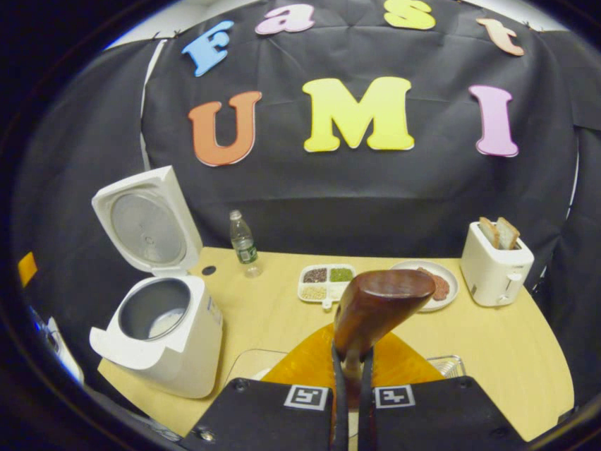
[request] Which object, the wooden spoon @ (379, 305) or the plastic bottle @ (242, 241), has more distance to the camera? Reply in plain English.
[reply] Between the plastic bottle @ (242, 241) and the wooden spoon @ (379, 305), the one that lies farther from the camera is the plastic bottle.
[request] Which object, the point at (458, 276) or the wooden table @ (517, 358), has more distance to the camera? Reply in plain English.
[reply] Between the wooden table @ (517, 358) and the point at (458, 276), the one that lies farther from the camera is the point at (458, 276).
[request] Which object, the point at (412, 355) or the point at (465, 150), has more distance to the camera? Reply in plain English.
[reply] Between the point at (465, 150) and the point at (412, 355), the one that lies farther from the camera is the point at (465, 150).
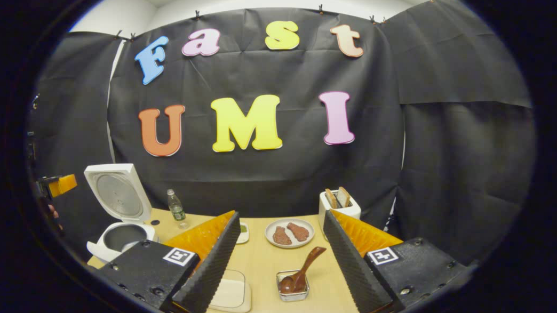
[request] Which object, the plate @ (289, 233) or the table @ (263, 266), has more distance to the camera? Reply in plain English.
[reply] Between the table @ (263, 266) and the plate @ (289, 233), the one that lies farther from the camera is the plate.
